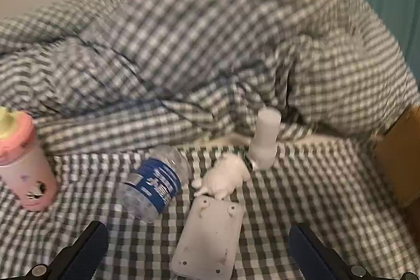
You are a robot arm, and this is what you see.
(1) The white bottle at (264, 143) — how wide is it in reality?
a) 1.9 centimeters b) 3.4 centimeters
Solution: b) 3.4 centimeters
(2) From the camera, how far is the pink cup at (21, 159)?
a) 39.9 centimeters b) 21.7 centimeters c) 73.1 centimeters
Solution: b) 21.7 centimeters
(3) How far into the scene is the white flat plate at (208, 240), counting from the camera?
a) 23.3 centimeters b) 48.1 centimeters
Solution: a) 23.3 centimeters
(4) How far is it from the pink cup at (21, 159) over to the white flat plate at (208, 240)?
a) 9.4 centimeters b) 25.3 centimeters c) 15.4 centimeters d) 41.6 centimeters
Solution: b) 25.3 centimeters
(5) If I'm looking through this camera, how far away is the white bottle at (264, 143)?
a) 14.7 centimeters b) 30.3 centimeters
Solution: b) 30.3 centimeters
